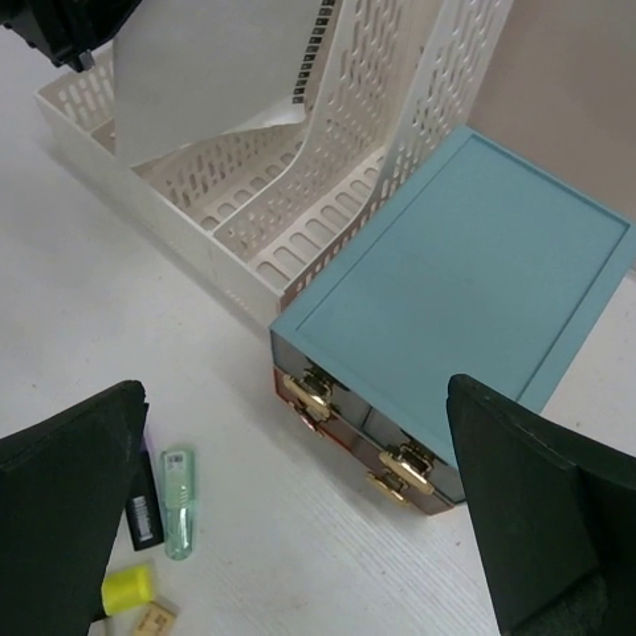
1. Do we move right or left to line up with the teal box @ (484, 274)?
From what I can see, right.
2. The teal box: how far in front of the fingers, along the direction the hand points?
Approx. 16.8 cm.
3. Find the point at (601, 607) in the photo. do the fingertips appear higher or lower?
In the photo, the fingertips appear higher than the point at (601, 607).
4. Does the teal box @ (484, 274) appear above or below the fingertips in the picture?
In the picture, the teal box @ (484, 274) is above the fingertips.
